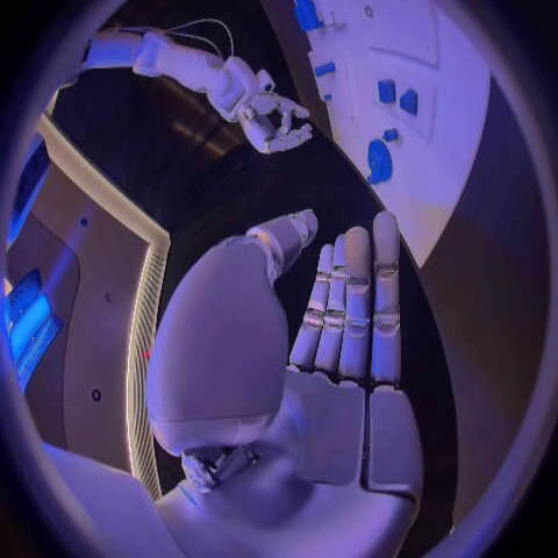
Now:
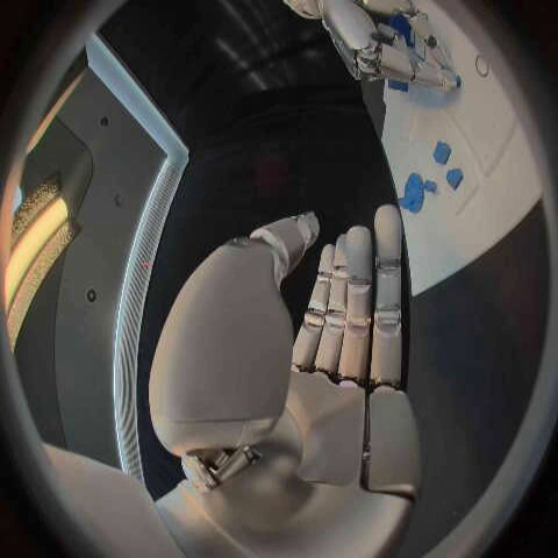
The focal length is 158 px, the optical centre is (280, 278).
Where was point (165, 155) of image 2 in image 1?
[147, 244]
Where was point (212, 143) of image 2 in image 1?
[188, 220]
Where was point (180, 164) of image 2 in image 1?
[163, 249]
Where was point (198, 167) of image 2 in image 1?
[180, 247]
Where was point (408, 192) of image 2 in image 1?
[373, 162]
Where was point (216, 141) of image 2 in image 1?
[192, 217]
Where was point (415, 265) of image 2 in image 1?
[409, 233]
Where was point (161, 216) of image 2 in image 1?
[153, 304]
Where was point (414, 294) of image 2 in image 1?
[419, 265]
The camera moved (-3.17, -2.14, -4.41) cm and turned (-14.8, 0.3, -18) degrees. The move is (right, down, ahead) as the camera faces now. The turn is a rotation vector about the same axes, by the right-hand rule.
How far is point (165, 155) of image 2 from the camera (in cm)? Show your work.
Same point in image 1: (147, 244)
Lens distortion: too large to triangulate
Estimated depth ≈ 128.8 cm
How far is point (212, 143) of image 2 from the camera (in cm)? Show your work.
Same point in image 1: (188, 220)
Lens distortion: too large to triangulate
Estimated depth ≈ 142.1 cm
